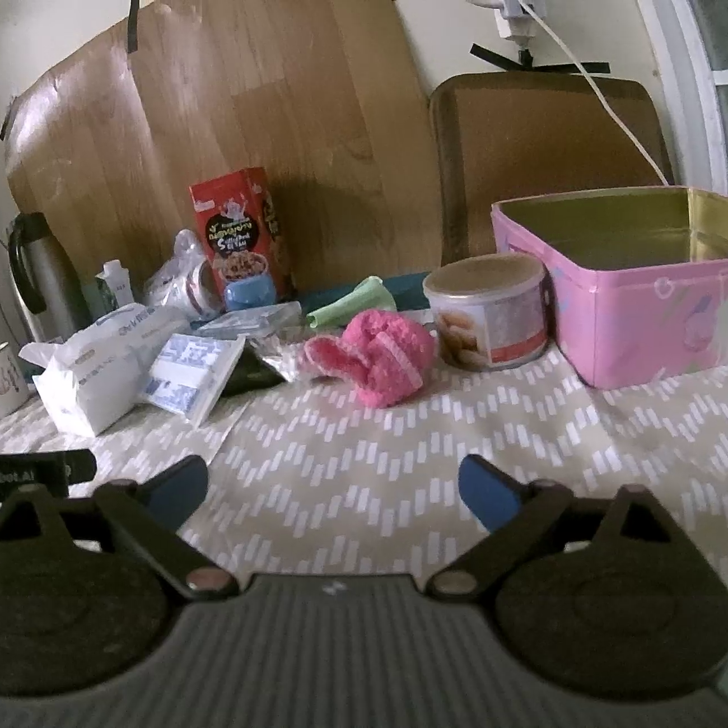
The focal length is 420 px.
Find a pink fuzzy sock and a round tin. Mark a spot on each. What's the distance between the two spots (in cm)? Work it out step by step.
Pink fuzzy sock: pixel (376, 361), depth ≈ 24.2 cm
Round tin: pixel (488, 310), depth ≈ 25.4 cm
Difference in the image plane ≈ 8.1 cm
Depth difference = 25.4 − 24.2 = 1.2 cm
Straight-line distance = √(difference in the image plane² + depth difference²) = √(8.1² + 1.2²) = 8.2 cm
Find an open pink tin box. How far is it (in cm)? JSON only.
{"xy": [667, 286], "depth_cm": 18.9}
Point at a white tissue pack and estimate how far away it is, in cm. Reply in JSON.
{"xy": [102, 369], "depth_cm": 31.3}
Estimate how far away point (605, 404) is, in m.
0.191
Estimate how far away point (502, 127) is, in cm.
47.8
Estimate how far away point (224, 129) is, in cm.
53.4
